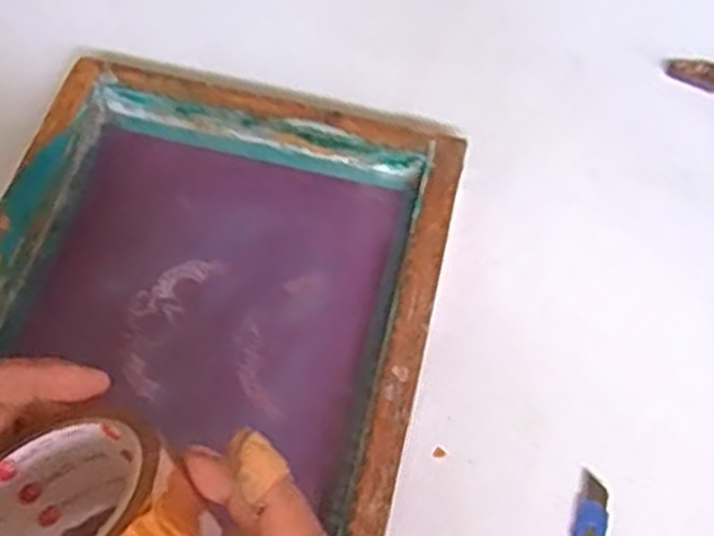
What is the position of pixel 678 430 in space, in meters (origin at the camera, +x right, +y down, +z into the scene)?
(0.254, 0.128, 0.661)

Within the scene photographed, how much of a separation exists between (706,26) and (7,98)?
2.196ft

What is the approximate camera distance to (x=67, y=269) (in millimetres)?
717

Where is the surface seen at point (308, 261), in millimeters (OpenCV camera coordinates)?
(-42, -5, 735)

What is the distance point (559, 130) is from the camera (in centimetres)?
79.5

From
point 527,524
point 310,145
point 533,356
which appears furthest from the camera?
point 310,145

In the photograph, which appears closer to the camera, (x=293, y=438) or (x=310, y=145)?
(x=293, y=438)

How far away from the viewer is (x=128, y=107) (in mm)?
782

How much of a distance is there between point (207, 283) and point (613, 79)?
428 millimetres

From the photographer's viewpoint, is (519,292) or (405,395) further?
(519,292)

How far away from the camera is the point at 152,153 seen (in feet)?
2.59

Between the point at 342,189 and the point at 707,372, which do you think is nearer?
the point at 707,372

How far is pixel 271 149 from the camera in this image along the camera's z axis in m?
0.77

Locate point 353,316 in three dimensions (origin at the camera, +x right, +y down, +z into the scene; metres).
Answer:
(-0.003, 0.041, 0.707)

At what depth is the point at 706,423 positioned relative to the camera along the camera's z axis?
2.181 ft

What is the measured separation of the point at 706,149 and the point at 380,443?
0.42 m

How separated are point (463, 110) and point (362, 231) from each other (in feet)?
0.52

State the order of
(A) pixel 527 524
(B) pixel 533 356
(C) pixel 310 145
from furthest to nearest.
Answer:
(C) pixel 310 145, (B) pixel 533 356, (A) pixel 527 524

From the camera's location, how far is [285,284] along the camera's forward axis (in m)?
0.72

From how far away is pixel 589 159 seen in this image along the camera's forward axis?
0.78 m

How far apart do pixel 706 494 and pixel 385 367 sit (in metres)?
0.26

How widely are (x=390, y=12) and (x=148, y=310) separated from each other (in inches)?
15.31

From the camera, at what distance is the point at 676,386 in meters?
0.68
